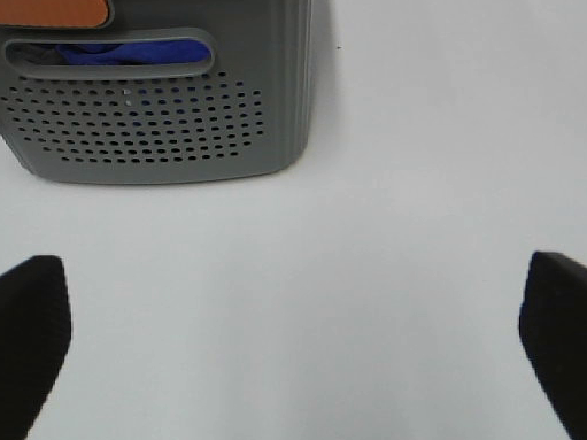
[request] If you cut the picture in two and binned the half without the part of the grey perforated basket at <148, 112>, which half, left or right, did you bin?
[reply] Right
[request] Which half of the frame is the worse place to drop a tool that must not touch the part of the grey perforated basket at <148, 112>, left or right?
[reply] Left
